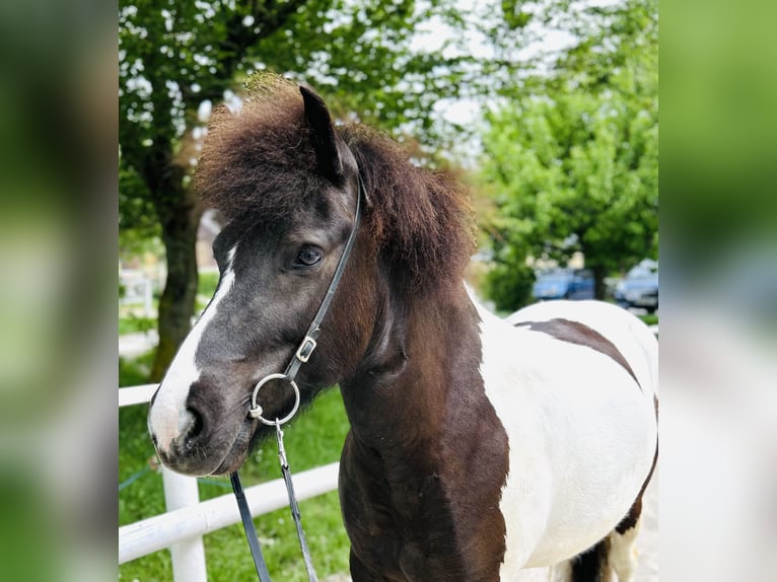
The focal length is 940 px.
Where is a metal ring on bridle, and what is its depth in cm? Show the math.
Position in the image: (259, 410)
Opposite edges: (259, 420), (289, 379)
Span in the image = √((289 - 259)² + (420 - 379)²) = 51 px
Real span ≈ 7.1 cm
Distance = focal length × real span / span in the image = 940 × 7.1 / 51 = 130.9 cm
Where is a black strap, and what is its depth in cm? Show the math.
Position in the image: (329, 296)
Opposite edges: (292, 379), (359, 172)
Span in the image = √((359 - 292)² + (379 - 172)²) = 218 px
Real span ≈ 31.1 cm
Distance = focal length × real span / span in the image = 940 × 31.1 / 218 = 134.1 cm
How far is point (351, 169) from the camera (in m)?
1.430
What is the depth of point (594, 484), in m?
1.792
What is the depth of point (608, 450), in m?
1.836
